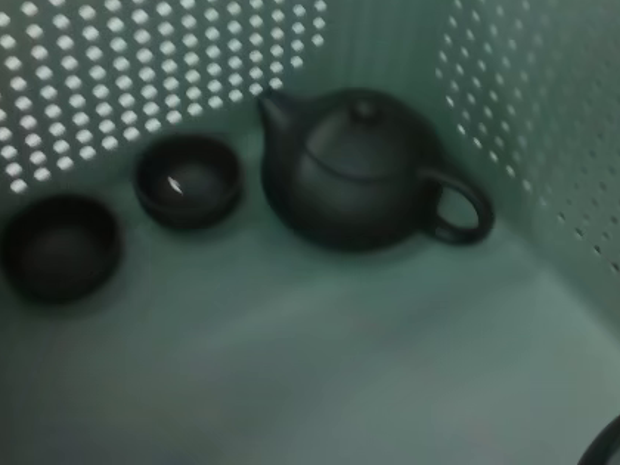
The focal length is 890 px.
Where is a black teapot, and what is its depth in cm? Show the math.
Location: (356, 170)
Endpoints: (262, 170), (455, 170)
Size in pixels = 455 − 262 = 193 px
Actual size ≈ 8.6 cm
Distance = focal length × actual size / size in pixels = 890 × 8.6 / 193 = 39.7 cm
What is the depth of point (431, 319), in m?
0.385
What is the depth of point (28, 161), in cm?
36.0
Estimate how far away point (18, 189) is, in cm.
36.6
